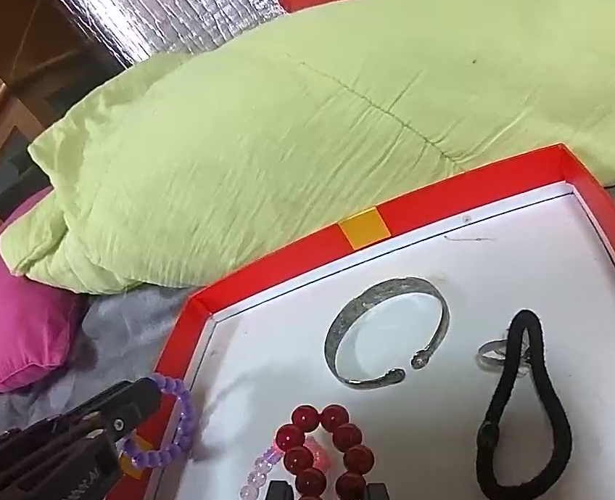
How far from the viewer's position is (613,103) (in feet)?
0.606

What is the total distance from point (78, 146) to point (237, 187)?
9.02 inches

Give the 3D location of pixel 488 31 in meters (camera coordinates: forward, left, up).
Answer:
(0.212, -0.094, 0.128)

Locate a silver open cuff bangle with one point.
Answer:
[387,332]

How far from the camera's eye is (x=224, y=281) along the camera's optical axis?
30.6cm

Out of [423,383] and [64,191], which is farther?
[64,191]

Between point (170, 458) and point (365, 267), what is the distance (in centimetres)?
15.5

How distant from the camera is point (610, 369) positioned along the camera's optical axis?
12.4 cm

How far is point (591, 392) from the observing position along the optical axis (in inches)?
4.79

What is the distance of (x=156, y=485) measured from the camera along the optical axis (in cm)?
21.9

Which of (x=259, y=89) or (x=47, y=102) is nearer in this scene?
(x=259, y=89)

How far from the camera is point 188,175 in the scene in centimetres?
29.3

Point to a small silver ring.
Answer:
[494, 353]

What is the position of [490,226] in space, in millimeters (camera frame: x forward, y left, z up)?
(220, -94, 16)

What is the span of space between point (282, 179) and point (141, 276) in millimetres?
151

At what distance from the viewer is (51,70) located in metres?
0.782

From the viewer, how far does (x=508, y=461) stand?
120mm

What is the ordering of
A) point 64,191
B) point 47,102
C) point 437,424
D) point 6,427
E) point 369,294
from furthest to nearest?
point 47,102, point 6,427, point 64,191, point 369,294, point 437,424

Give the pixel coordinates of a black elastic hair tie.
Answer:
[525,419]

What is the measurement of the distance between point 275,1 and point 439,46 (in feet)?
2.132
